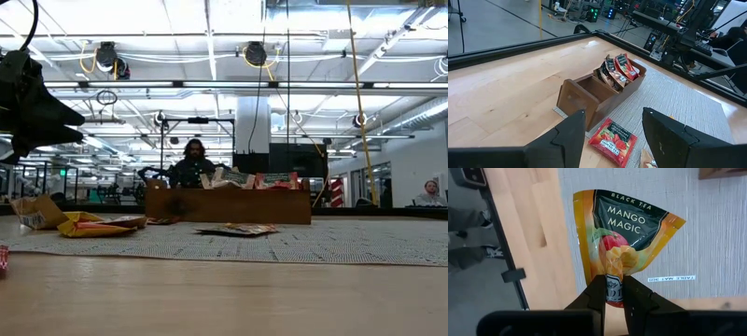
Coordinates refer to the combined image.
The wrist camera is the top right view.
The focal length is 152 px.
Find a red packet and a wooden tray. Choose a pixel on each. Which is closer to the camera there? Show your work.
Red packet: at (611, 138), depth ≈ 25.5 cm
Wooden tray: at (602, 91), depth ≈ 30.6 cm
Depths: 25.5 < 30.6
Closer to the camera: red packet
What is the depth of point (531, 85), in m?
0.31
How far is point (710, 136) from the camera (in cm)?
6.3
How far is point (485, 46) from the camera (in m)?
1.91
